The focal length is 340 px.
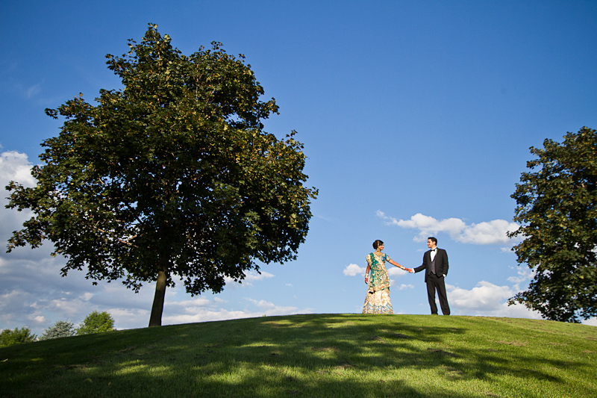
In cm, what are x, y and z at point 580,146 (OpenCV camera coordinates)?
(2159, -400, 2625)

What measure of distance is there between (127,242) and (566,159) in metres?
31.7

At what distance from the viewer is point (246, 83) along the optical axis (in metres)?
24.3

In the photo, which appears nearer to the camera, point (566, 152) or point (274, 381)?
point (274, 381)

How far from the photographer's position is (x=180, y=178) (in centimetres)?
1967

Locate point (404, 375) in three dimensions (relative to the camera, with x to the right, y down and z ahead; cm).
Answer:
(215, 358, 693)

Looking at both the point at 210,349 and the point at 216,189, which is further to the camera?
the point at 216,189

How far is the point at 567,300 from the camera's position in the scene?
24594 mm

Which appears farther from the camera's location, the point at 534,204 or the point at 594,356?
the point at 534,204

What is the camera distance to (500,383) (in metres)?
6.66

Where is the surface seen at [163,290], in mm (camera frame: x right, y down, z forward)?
(-8281, 5612, 20938)

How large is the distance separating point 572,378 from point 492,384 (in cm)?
212

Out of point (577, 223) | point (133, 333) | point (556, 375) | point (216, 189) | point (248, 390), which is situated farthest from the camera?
point (577, 223)

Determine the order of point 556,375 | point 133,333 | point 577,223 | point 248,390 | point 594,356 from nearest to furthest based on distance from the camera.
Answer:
point 248,390 → point 556,375 → point 594,356 → point 133,333 → point 577,223

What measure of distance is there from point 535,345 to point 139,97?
2288cm

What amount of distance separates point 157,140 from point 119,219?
6001 mm

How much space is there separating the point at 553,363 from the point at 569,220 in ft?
67.8

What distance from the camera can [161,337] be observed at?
42.5 ft

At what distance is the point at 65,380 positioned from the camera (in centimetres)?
729

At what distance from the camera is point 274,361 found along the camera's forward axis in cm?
791

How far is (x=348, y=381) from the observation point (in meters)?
6.45

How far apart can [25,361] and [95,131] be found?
40.1ft

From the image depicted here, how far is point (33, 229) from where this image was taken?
18.9m
